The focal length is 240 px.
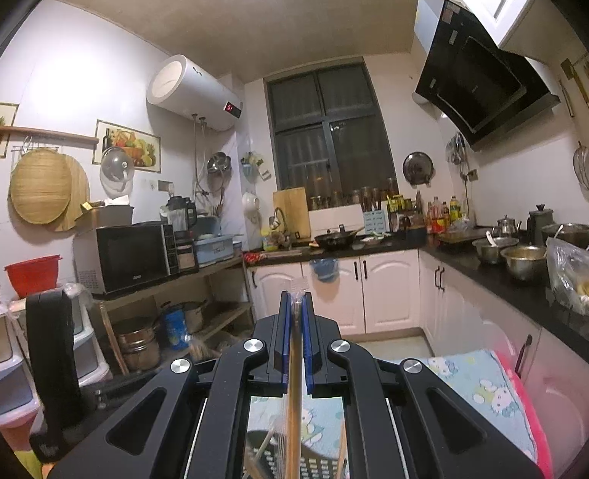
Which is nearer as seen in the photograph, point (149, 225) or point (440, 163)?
point (149, 225)

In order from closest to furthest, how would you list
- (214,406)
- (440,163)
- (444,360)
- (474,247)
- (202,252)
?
(214,406)
(444,360)
(474,247)
(202,252)
(440,163)

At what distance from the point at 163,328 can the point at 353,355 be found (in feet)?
4.001

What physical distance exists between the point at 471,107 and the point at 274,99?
2072mm

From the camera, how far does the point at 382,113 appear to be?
188.7 centimetres

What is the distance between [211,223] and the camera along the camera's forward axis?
5.574 feet

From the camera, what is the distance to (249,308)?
5.451ft

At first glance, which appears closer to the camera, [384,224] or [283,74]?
[384,224]

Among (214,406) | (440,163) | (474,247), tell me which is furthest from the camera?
(440,163)

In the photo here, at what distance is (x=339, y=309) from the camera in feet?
5.226

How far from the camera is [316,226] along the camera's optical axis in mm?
2138

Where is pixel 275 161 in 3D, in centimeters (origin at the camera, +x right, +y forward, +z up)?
(-19.3, 222.4, 77.3)

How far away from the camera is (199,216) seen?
5.067 ft

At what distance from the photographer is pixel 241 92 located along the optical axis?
215.8 centimetres

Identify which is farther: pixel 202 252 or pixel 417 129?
pixel 417 129

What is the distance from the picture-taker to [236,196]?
200.6 cm

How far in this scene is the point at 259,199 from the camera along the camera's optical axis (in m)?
2.256

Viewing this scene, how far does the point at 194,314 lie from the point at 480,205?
79.02 inches

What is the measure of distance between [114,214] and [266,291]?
3.962 feet

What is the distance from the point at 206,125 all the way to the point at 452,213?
7.016 ft

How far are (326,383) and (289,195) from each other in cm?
214.3

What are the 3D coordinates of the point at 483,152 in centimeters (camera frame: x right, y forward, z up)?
(125.1, 109.6, 58.0)

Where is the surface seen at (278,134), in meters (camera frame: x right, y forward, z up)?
(-0.168, 2.326, 1.125)
